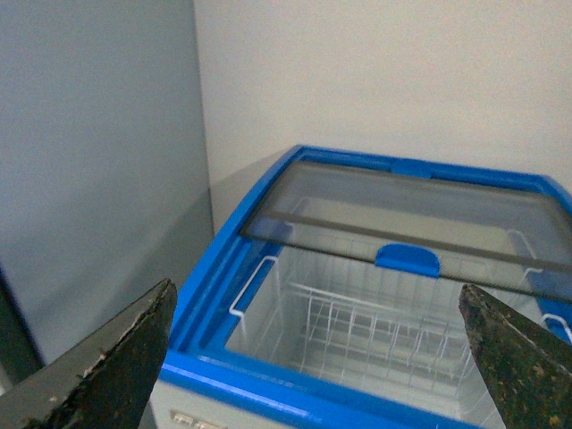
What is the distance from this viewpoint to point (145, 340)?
0.267 ft

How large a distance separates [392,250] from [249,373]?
0.23 meters

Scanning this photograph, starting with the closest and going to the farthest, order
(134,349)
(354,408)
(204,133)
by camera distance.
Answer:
1. (134,349)
2. (354,408)
3. (204,133)

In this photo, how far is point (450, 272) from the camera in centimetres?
45.7

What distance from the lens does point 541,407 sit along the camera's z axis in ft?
0.24

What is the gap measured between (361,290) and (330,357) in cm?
16.8

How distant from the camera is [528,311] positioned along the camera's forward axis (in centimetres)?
56.1

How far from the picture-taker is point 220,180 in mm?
931

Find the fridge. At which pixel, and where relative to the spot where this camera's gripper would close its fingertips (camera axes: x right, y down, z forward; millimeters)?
(214, 375), offset (-82, 139, 261)

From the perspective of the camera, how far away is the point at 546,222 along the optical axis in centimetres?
55.9

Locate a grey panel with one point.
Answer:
(89, 162)

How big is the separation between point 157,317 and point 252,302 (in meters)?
0.44

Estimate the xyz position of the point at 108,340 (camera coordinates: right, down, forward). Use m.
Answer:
(-0.036, 0.025, 0.072)

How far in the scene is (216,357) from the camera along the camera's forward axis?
15.59 inches

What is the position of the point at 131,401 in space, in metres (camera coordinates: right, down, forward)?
(-0.034, 0.041, 0.079)

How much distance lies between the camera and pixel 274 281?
0.60 meters

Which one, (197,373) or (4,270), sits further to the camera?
(4,270)

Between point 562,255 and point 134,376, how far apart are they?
58.2 cm

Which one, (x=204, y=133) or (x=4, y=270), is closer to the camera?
(x=4, y=270)
